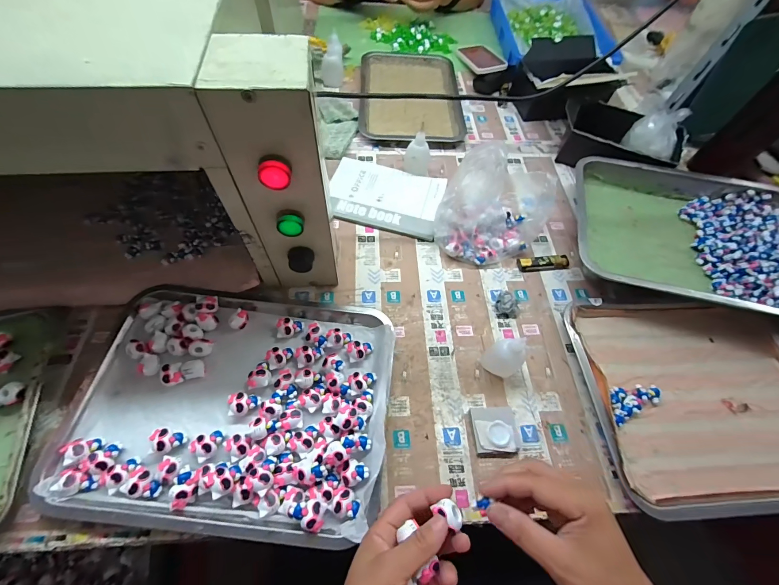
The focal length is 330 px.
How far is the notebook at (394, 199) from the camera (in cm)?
58.2
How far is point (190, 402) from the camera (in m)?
0.377
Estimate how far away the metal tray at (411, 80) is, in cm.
73.8
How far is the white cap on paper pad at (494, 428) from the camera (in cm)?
39.7
